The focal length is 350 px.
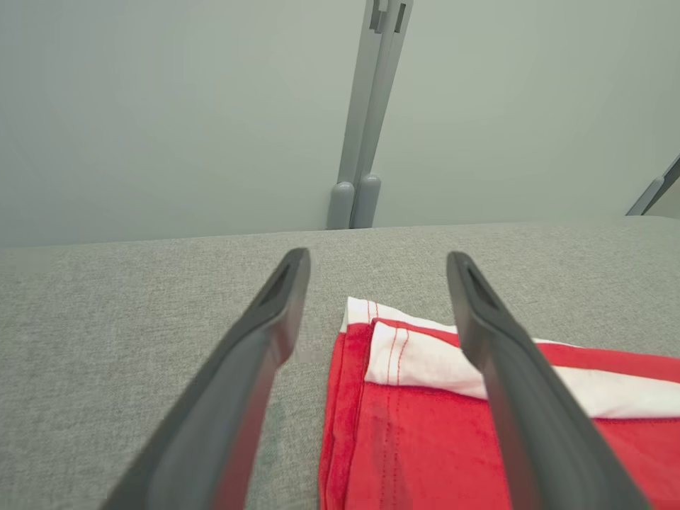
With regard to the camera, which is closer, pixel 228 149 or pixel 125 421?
pixel 125 421

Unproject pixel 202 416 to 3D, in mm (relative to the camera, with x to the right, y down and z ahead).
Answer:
(-23, 27, 61)

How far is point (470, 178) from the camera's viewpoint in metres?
0.64

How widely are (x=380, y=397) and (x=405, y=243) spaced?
0.460 ft

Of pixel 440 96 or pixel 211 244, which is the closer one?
pixel 211 244

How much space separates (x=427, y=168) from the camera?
0.59m

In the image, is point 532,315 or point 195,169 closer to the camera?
point 532,315

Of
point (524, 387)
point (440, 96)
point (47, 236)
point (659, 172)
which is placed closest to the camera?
point (524, 387)

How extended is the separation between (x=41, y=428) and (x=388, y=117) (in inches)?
19.55

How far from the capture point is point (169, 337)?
0.17 meters

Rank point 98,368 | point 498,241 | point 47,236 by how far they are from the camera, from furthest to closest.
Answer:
point 47,236, point 498,241, point 98,368

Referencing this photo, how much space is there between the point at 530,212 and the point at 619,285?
56.8 centimetres

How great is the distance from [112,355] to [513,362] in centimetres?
17.1

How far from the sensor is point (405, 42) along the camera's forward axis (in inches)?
17.27

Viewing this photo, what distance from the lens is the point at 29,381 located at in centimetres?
15.0

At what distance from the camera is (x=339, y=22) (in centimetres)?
39.0

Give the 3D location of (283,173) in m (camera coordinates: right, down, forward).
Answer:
(-0.080, -0.118, 0.500)

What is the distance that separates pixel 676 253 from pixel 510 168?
36.8 centimetres

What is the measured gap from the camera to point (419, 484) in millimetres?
133

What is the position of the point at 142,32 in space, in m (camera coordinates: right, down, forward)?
(-0.197, -0.221, 0.342)

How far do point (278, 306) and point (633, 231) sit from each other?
0.44 m

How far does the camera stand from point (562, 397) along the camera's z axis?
0.197 ft

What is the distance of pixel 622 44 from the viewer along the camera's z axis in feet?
1.74
